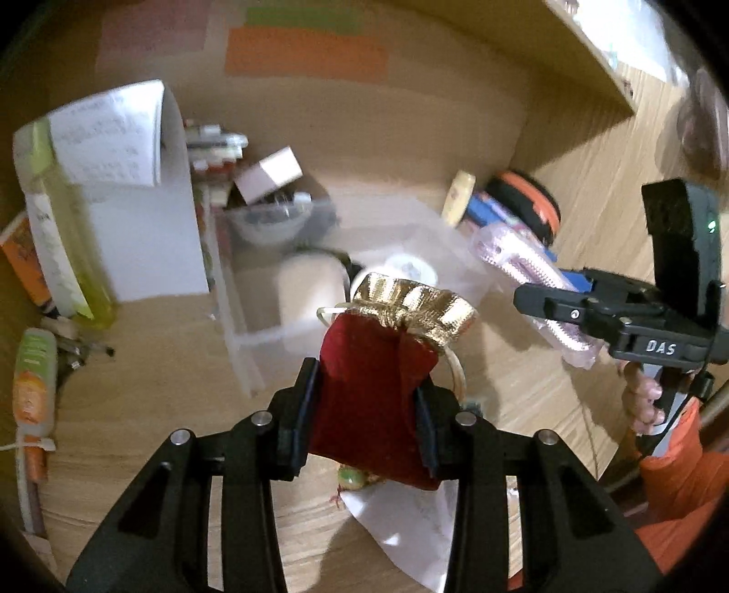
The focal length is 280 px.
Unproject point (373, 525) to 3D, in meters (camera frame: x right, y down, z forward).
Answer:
(0.008, 0.154, 0.140)

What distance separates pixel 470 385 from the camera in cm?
24.0

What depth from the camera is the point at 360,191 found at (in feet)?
1.201

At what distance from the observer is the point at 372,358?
11.0cm

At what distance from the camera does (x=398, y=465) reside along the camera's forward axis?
0.289 feet

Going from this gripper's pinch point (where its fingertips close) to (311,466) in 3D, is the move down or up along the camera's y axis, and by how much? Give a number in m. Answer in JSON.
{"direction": "down", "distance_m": 0.085}

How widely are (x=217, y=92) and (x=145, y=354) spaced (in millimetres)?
262

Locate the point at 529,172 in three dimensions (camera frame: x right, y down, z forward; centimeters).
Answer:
(33.6, -24.7, 44.9)

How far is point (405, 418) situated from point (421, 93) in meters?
0.372

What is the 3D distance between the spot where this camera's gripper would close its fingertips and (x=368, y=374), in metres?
0.025

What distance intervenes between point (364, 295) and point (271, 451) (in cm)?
8.4

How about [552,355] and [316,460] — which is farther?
[552,355]

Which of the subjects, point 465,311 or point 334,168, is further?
point 334,168

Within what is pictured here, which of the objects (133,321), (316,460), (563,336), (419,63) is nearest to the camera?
(563,336)

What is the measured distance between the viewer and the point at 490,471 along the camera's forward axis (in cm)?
5.4

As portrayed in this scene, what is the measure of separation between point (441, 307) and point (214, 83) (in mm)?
293

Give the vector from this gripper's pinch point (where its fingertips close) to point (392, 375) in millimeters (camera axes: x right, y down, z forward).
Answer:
(12, -4, -25)

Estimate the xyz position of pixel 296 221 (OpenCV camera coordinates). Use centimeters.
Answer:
(-6.3, -7.1, 25.6)

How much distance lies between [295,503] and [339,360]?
12.3 cm

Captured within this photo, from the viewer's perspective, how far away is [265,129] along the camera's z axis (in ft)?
0.830

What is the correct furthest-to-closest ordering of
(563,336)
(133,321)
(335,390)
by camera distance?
(133,321) → (563,336) → (335,390)

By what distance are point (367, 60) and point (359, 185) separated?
0.567ft

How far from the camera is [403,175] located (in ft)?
1.236

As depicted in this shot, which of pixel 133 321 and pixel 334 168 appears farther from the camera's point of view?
pixel 334 168

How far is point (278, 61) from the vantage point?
202mm

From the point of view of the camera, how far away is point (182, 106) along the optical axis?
0.188 m

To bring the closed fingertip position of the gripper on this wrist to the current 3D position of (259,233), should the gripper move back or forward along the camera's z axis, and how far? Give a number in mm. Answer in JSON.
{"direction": "forward", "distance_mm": 109}
